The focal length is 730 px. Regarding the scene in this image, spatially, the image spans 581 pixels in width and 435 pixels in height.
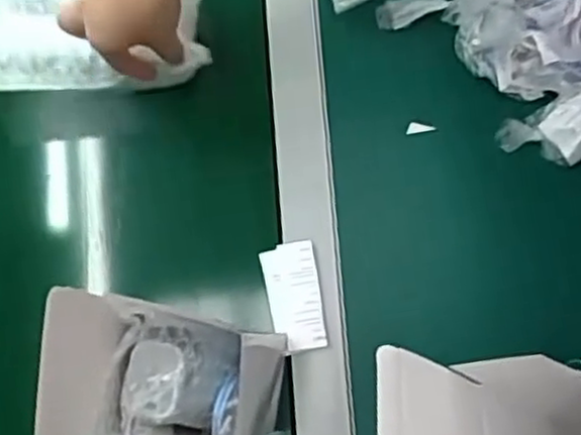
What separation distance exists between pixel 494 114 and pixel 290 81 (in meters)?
0.162

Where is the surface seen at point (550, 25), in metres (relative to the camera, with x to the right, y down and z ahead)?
(0.198, -0.146, 0.545)

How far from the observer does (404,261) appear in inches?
22.63

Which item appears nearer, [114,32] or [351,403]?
[114,32]

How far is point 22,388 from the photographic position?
0.784 m

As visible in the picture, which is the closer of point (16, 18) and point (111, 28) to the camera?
point (111, 28)

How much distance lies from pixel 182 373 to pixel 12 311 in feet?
1.624

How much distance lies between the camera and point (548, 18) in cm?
54.5

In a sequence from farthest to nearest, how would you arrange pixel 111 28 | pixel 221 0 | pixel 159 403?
pixel 221 0 → pixel 111 28 → pixel 159 403

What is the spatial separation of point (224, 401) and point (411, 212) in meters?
0.232

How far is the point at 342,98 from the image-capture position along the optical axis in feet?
1.891

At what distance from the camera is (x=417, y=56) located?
574 millimetres

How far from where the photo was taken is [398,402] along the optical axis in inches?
14.18

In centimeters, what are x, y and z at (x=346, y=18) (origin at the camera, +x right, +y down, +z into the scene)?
(4.5, -15.9, 58.5)

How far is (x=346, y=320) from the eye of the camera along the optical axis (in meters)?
0.558

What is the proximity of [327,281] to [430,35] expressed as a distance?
0.693 ft

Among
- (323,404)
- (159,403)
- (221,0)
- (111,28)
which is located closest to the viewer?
(159,403)

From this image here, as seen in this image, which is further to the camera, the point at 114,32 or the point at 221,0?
the point at 221,0

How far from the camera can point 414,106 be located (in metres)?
0.574

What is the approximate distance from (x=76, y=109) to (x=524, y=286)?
0.396 metres

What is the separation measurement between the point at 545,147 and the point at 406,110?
0.111m

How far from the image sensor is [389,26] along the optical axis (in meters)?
0.584

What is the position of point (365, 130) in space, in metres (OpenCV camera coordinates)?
(0.060, -0.069, 0.575)
